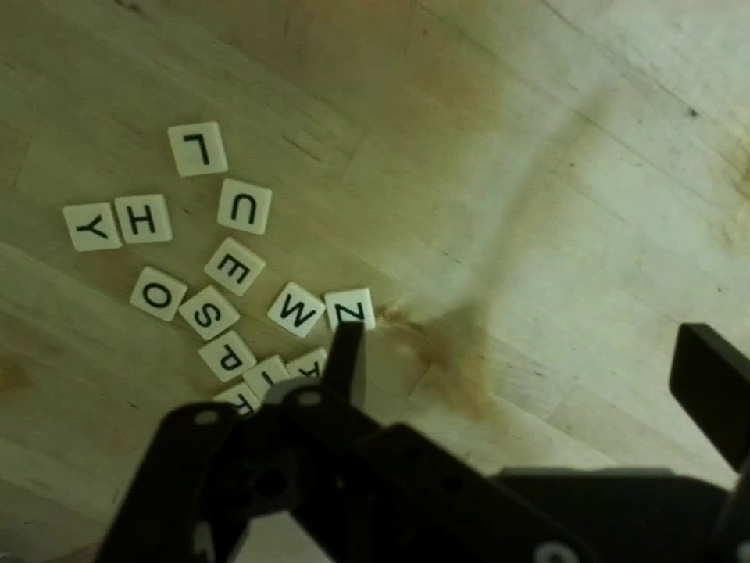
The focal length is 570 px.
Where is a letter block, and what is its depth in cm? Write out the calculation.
Position in the image: (244, 206)
Edge pixels: (220, 200), (268, 212)
Size in pixels = sqrt((268 - 220)^2 + (212 - 200)^2) = 49 px
Real size ≈ 1.9 cm
Depth = focal length * real size / size in pixels = 570 * 1.9 / 49 = 22.1 cm
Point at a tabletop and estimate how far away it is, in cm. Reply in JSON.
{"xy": [686, 172], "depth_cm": 22.2}
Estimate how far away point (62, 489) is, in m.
0.278
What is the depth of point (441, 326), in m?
0.246
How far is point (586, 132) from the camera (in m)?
0.217
